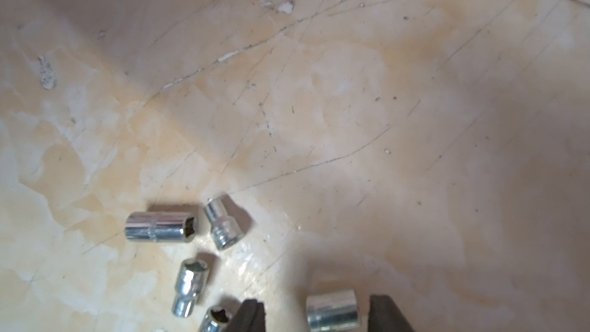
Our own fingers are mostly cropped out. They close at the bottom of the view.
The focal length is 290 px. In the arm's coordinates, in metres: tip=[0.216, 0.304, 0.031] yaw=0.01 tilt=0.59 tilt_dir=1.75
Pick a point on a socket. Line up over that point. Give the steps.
Socket: at (333, 311)
Where the gripper would land: (317, 305)
Error right in the image ≈ 0.006 m
Error up in the image ≈ -0.001 m
Image right, in the arm's axes = (cos(yaw), sin(yaw)) = (cos(0.01), sin(0.01)) = (1.000, 0.010)
Image up, in the arm's axes = (-sin(yaw), cos(yaw)) = (-0.010, 1.000)
Move = error right × image right + error up × image up = 0.006 × (1.000, 0.010) + (-0.001) × (-0.010, 1.000) = (0.006, -0.001) m
New position = tip + move = (0.216, 0.304) + (0.006, -0.001) = (0.222, 0.303) m
Distance to move = √(0.006² + (-0.001)²) = 0.006 m
Already lined up (within 0.02 m)? 0.006 < 0.02, so yes
